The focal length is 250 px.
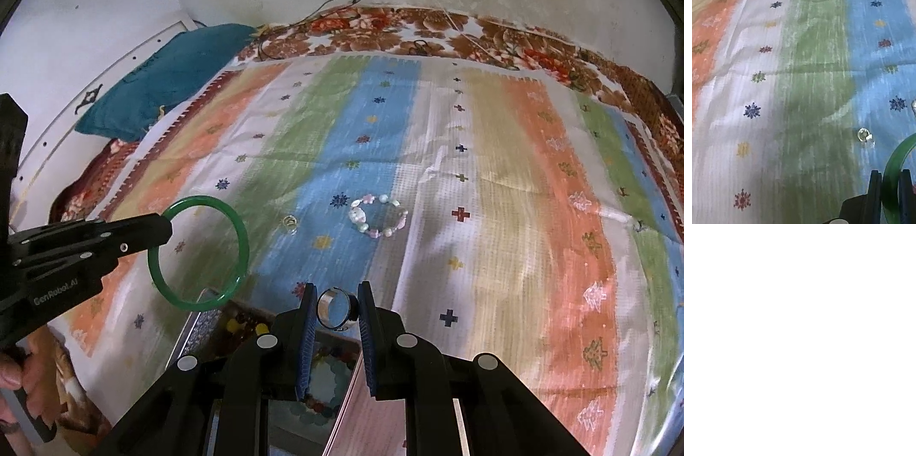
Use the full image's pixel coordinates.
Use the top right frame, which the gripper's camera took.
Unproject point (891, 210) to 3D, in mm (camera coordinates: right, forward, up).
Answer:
(37, 103, -45)

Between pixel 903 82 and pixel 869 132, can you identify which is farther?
pixel 903 82

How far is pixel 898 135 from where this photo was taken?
0.28 m

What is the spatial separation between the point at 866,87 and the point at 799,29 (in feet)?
0.53

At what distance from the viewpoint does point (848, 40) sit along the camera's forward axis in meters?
0.38

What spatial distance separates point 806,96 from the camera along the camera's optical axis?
32.5cm

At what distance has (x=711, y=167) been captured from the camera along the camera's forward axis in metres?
0.28

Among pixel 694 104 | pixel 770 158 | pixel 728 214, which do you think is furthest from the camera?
pixel 694 104

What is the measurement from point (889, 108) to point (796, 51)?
0.17 metres

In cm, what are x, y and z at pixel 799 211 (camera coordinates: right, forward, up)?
(-0.9, 23.7, -9.8)

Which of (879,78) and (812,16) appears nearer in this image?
(879,78)

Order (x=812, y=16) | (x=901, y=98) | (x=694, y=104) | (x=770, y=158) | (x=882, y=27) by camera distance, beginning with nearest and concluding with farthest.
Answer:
(x=770, y=158) → (x=901, y=98) → (x=694, y=104) → (x=882, y=27) → (x=812, y=16)

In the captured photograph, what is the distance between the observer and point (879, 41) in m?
0.37

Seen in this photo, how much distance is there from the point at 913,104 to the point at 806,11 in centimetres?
25.7

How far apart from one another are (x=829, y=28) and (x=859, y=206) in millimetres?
352

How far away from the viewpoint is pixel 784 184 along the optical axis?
257mm

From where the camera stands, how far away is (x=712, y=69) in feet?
1.23

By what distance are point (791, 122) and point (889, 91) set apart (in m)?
0.13

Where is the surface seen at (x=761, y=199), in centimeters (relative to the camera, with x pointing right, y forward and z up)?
(-4.9, 24.9, -8.8)

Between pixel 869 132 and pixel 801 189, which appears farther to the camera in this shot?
pixel 869 132

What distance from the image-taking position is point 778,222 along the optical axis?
0.762ft

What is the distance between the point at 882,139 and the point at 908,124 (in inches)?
1.47

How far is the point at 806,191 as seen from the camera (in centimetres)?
25.0
